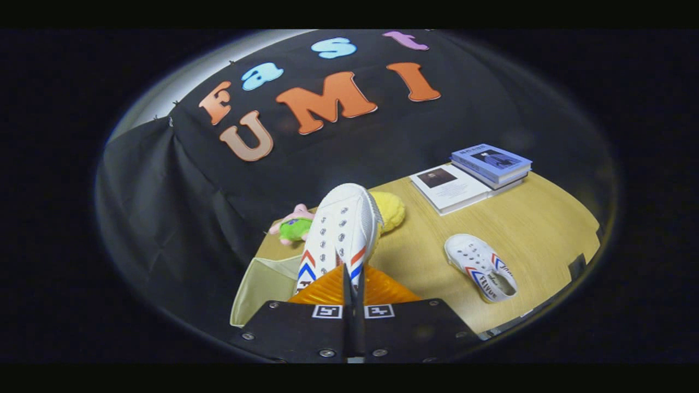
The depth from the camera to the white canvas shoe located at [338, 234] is 154 millimeters.
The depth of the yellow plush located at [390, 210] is 435 millimeters.
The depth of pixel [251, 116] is 636 millimeters.
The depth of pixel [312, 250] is 162 millimeters.
